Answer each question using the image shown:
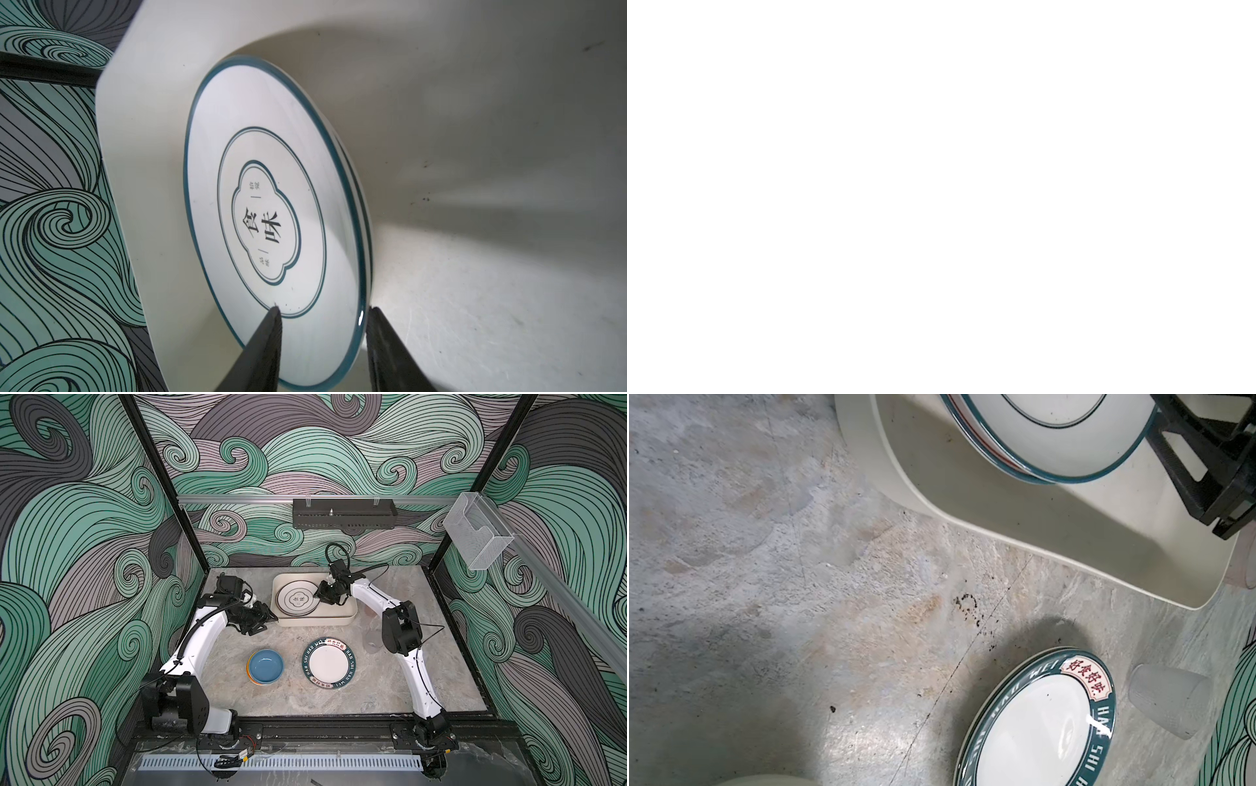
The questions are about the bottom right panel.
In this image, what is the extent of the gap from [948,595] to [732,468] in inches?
5.26

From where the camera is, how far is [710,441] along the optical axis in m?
0.201

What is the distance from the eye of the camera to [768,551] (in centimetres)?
21.8

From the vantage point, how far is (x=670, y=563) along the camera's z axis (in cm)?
20.0

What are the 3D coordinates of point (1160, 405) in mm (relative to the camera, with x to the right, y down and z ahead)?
(147, -115, 240)

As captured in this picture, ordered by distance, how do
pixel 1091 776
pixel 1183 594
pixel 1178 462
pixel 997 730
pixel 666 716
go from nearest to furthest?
pixel 666 716 < pixel 1178 462 < pixel 997 730 < pixel 1183 594 < pixel 1091 776

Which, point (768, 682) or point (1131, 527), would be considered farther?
point (1131, 527)

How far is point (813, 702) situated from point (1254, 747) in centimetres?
81.0

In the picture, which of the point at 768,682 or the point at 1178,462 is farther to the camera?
the point at 1178,462

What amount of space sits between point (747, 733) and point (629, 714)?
0.049m

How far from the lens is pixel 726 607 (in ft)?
0.697

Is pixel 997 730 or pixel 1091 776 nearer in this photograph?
pixel 997 730

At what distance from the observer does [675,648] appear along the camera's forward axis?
206 millimetres

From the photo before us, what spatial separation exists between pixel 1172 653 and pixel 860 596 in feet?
1.428

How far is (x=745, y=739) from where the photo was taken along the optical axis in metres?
0.225

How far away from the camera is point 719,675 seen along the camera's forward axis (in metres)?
0.215

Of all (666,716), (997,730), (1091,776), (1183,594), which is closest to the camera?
(666,716)

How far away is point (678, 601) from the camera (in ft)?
0.667

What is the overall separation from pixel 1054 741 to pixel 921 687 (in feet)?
0.578

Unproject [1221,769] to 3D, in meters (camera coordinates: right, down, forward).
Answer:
(0.580, 0.347, 0.629)

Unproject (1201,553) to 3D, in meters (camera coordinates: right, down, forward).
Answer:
(0.270, -0.037, 0.347)

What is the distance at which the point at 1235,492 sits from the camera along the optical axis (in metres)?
0.208

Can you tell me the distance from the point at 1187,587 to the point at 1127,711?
174mm
